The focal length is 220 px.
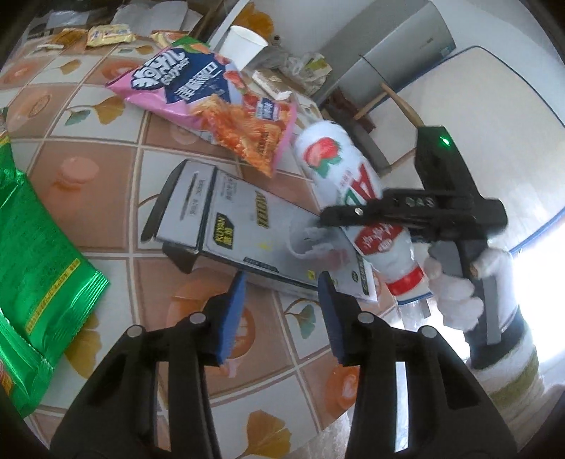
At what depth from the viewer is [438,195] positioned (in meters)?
0.13

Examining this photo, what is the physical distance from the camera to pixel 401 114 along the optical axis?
1345 millimetres

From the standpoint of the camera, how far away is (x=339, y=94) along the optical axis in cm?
122.7

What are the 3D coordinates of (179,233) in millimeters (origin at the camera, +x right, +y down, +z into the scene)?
(-58, 5, 112)

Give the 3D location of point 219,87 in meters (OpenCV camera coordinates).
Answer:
(-0.074, -0.160, 0.208)

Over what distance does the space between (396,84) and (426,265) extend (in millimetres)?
1967

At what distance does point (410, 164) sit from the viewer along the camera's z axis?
4.100 feet

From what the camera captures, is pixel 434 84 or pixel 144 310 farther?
pixel 434 84

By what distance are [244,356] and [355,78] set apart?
1.90m

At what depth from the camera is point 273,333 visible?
0.15 metres

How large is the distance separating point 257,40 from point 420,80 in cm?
173.8

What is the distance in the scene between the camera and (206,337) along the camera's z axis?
69 mm

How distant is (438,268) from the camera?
155 mm

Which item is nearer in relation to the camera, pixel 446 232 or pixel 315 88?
pixel 446 232

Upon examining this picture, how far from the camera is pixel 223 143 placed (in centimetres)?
18.2

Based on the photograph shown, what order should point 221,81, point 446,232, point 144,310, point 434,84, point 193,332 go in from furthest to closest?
point 434,84 → point 221,81 → point 446,232 → point 144,310 → point 193,332

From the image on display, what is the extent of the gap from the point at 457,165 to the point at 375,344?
0.558 feet
